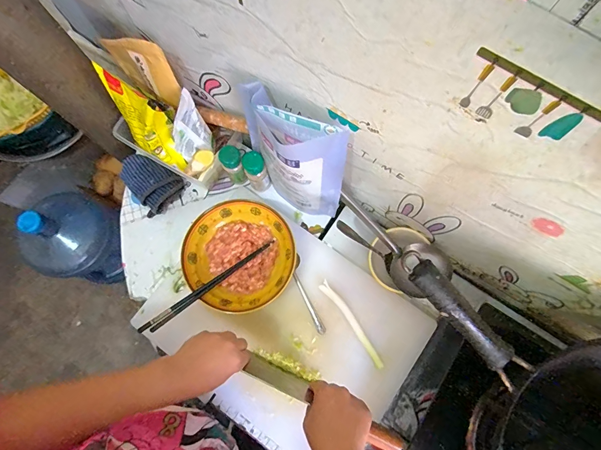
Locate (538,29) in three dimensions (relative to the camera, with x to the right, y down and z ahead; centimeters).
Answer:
(14.5, -11.9, 20.5)

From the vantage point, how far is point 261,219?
1.958 feet

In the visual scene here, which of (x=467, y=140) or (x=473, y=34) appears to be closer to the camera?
(x=473, y=34)

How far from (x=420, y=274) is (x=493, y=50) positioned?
0.674ft

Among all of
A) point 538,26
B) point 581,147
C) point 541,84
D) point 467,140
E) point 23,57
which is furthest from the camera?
point 23,57

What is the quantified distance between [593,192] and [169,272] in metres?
0.61

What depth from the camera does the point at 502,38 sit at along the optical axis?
0.22 meters

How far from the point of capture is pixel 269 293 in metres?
0.55

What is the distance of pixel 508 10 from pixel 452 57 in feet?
0.17

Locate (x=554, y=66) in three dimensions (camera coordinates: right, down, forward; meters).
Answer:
(0.164, -0.102, 0.217)

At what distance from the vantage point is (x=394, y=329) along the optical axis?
0.59 meters

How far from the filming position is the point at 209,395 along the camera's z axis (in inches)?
22.81

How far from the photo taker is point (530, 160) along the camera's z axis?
0.973 feet

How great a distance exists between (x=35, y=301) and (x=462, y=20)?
1.53 m

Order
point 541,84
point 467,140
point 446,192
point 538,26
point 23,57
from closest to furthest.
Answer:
point 538,26 < point 541,84 < point 467,140 < point 446,192 < point 23,57

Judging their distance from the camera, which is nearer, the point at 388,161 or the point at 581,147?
the point at 581,147

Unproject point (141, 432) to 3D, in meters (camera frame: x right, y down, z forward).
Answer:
(-0.189, 0.247, 0.399)

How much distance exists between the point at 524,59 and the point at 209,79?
475 millimetres

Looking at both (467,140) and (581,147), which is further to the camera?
(467,140)

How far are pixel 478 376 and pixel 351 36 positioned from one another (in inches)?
19.78

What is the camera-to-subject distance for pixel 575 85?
0.22 metres

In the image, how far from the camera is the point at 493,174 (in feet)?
1.13

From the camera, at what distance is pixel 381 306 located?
23.71 inches
